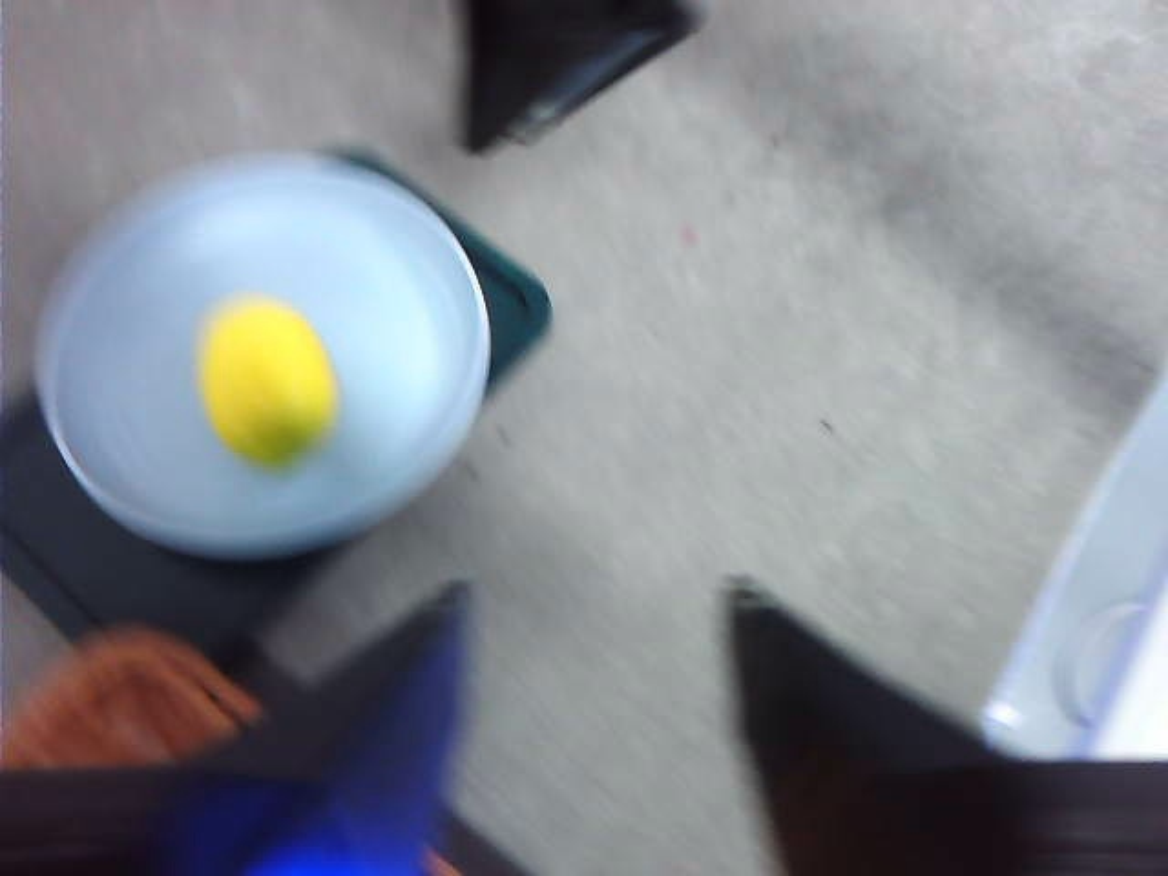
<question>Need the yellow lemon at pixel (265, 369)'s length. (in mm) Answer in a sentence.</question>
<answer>The overall length of the yellow lemon at pixel (265, 369) works out to 78 mm.</answer>
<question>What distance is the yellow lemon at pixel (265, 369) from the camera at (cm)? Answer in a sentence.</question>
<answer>Measured from the camera, the yellow lemon at pixel (265, 369) is 35.7 cm away.</answer>
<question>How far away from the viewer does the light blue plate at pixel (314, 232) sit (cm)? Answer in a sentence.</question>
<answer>In this image, the depth of the light blue plate at pixel (314, 232) is roughly 45.0 cm.</answer>
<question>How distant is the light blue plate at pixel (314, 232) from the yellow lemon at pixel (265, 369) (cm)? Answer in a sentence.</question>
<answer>As the crow flies, the yellow lemon at pixel (265, 369) to the light blue plate at pixel (314, 232) is 12.4 cm.</answer>
